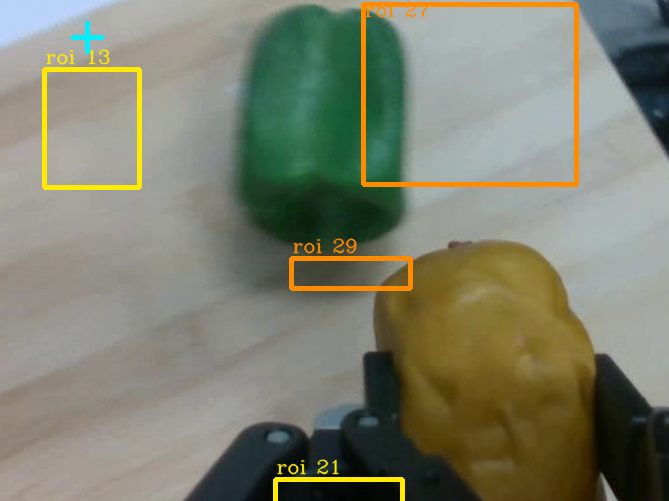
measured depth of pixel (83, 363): 320 millimeters
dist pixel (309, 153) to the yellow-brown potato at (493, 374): 132 millimeters
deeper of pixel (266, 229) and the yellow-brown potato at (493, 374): Pixel (266, 229)
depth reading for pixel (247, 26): 351 millimeters
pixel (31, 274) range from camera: 328 millimeters
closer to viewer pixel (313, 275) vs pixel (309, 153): Pixel (309, 153)
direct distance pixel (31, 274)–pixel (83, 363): 44 millimeters
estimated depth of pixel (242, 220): 332 millimeters
